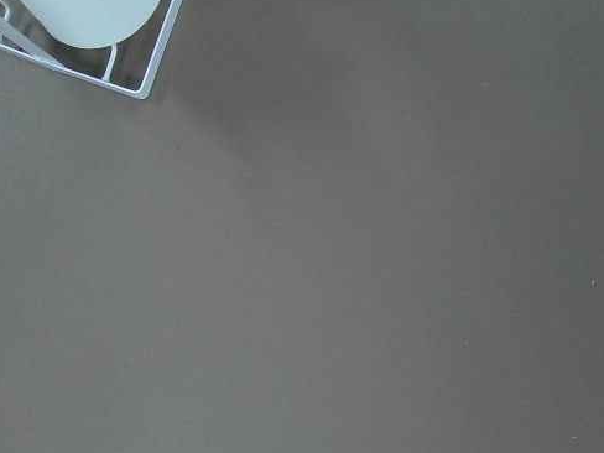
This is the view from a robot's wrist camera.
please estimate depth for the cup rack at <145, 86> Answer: 0.386 meters
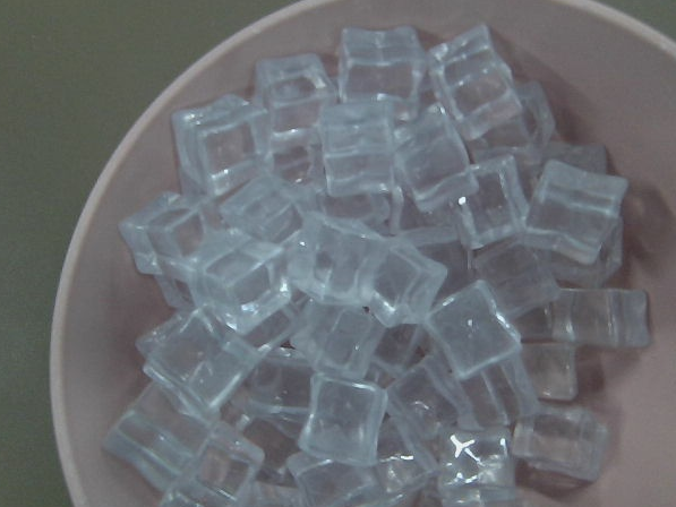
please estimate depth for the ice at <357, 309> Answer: 0.174 meters
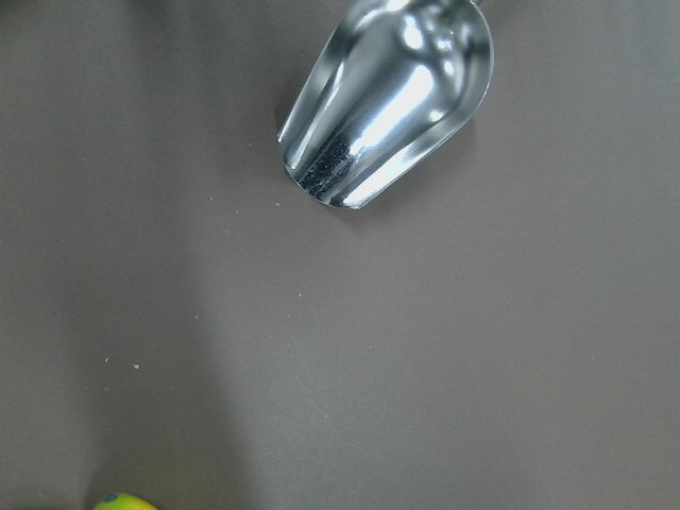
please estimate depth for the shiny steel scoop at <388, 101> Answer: 0.313 meters
